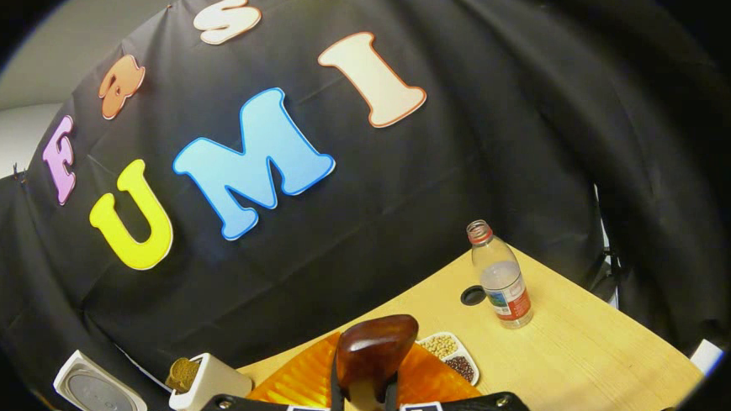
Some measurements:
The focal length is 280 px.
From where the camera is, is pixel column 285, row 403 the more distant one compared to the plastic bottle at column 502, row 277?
No
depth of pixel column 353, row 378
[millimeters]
Roughly 78 mm
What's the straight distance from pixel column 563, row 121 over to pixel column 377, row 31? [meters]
Roughly 0.543 m
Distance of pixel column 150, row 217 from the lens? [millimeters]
Roughly 591 mm
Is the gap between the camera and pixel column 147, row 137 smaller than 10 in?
No
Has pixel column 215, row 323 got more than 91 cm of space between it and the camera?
No
